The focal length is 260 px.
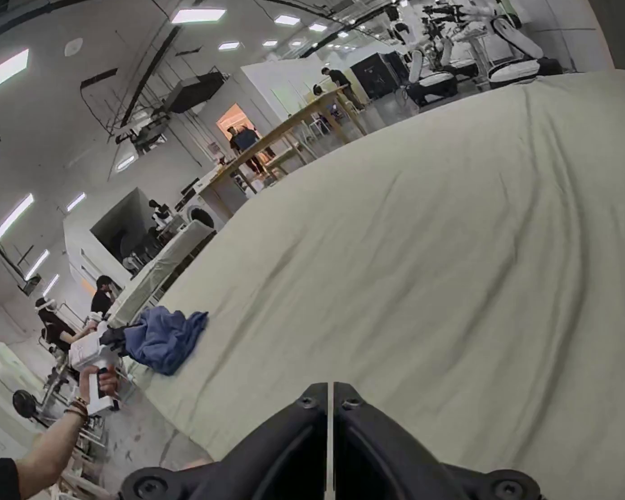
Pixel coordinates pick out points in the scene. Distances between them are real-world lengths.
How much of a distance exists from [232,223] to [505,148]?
118.7 cm

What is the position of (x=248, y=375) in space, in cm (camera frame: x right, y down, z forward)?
(-8.2, 15.4, 28.6)

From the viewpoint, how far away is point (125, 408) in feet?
5.21

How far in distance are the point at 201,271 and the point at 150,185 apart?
288.96 inches

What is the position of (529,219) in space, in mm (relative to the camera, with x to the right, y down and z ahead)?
(226, -39, 203)

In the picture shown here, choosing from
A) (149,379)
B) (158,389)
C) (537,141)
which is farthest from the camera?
(149,379)

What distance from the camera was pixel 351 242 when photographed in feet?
1.25

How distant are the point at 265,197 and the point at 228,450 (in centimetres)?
113.4

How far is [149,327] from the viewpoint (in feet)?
1.55

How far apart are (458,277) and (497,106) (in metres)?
0.62

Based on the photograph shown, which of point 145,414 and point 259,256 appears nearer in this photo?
point 259,256

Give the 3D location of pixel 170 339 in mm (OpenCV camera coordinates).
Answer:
(-291, 172, 446)

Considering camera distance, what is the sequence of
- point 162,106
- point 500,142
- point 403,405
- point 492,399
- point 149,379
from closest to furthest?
point 492,399
point 403,405
point 500,142
point 149,379
point 162,106

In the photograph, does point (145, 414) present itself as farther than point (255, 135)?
No

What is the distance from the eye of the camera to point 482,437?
0.10 metres

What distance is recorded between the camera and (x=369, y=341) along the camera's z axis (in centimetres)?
22.2

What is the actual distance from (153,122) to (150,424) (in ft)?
25.24

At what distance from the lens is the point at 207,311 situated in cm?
51.0

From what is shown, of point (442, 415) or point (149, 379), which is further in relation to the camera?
point (149, 379)

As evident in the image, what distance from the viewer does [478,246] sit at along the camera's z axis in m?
0.23

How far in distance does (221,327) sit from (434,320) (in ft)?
1.20

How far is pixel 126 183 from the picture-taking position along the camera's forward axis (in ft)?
19.57

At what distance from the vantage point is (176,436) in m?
0.97
